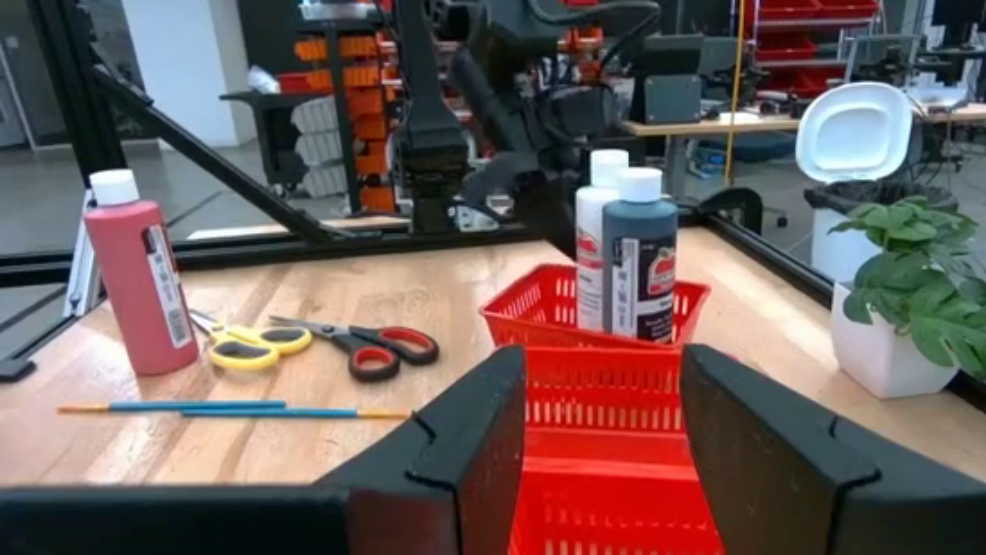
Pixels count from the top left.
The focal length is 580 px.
<question>How far must the end effector move forward until its tips are level with the white bottle seen at 597,194, in inches?</question>
<answer>About 11.1 inches</answer>
